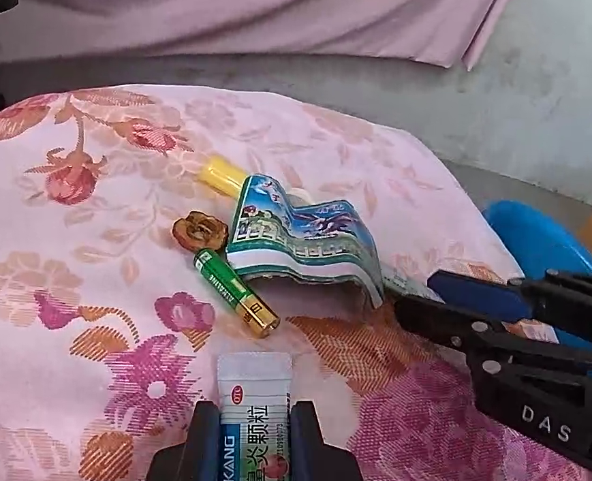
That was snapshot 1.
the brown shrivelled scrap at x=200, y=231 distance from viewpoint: 0.176m.
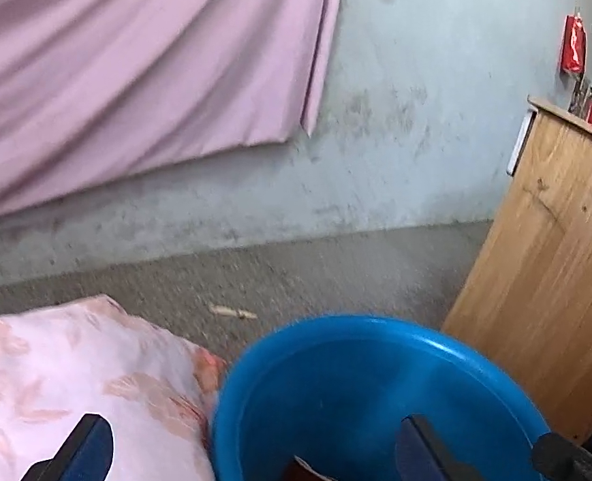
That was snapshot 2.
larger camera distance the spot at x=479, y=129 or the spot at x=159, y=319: The spot at x=479, y=129.
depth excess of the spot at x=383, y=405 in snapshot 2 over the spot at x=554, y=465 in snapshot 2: 0.257m.
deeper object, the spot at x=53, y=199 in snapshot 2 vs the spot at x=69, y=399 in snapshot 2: The spot at x=53, y=199 in snapshot 2.
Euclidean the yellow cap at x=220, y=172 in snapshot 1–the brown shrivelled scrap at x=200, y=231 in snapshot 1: 0.055m.
